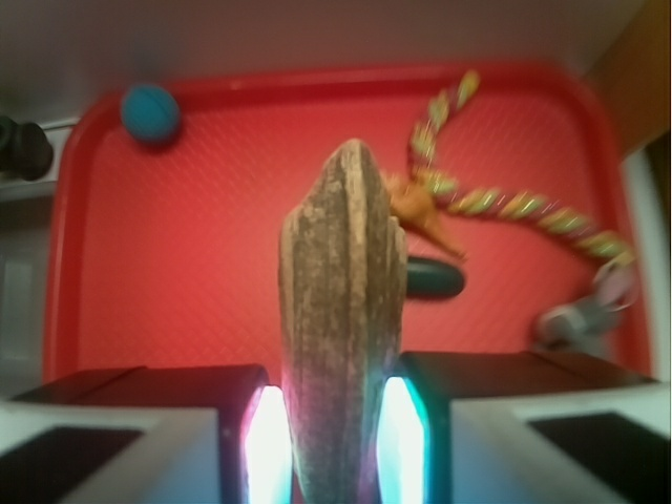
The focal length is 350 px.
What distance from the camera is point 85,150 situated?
248 millimetres

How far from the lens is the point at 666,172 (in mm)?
224

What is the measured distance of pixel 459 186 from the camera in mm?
233

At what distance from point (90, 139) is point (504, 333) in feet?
1.062

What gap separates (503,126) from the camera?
240mm

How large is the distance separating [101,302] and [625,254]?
1.150ft

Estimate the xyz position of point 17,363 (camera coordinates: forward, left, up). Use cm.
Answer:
(23.0, 21.9, -7.7)

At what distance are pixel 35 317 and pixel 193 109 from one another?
19.1 centimetres

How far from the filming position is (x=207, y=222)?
0.787 feet

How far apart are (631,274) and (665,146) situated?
106mm

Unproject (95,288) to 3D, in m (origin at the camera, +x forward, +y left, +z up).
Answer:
(0.235, 0.156, -0.022)

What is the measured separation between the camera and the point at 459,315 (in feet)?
0.724

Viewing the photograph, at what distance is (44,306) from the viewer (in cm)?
23.6

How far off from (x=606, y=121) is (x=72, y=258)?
39.2 centimetres

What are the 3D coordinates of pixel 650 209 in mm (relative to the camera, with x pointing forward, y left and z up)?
(225, -238, 34)

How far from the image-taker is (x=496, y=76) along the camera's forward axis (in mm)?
239

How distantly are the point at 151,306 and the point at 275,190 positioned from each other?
0.115 meters

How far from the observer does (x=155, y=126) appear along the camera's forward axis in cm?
23.8
